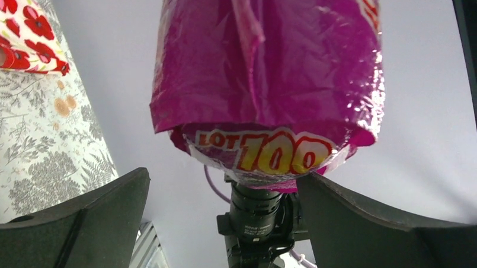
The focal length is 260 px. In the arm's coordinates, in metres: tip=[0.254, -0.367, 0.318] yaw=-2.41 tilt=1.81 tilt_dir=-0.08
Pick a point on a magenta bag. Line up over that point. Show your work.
Magenta bag: at (266, 104)
Spot straight below the gripper: left of the picture
Gap right in the picture ≈ -0.028 m (as if seen from straight overhead; perspective puts the point's pixel right of the landing spot)
Gap up in the picture ≈ -0.073 m
Picture right, in the arm's axes = (cos(yaw), sin(yaw)) = (cos(-2.41), sin(-2.41)) = (-0.744, -0.668)
Picture up, in the arm's axes = (-sin(yaw), cos(yaw)) = (0.668, -0.744)
Move = gap right · picture right + gap up · picture up = -0.028 · (-0.744, -0.668) + (-0.073) · (0.668, -0.744) = (-0.028, 0.073) m
New position = tip + move = (0.254, -0.367) + (-0.028, 0.073) = (0.226, -0.294) m
Length of the move = √((-0.028)² + 0.073²) = 0.078 m
Lined up before moving (within 0.02 m)? 0.078 ≥ 0.02, so no
